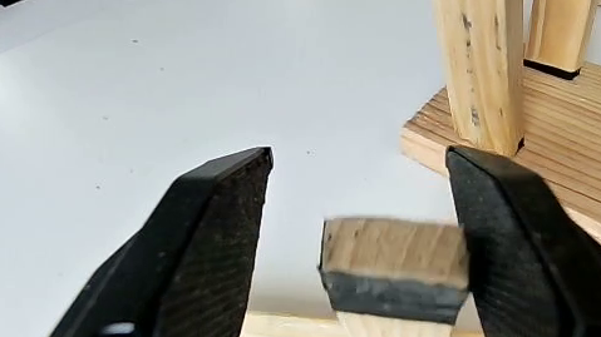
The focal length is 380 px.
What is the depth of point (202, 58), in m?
0.370
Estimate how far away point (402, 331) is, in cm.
9.0
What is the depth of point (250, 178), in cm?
8.6
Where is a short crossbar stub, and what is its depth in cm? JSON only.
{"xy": [392, 290], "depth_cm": 7.8}
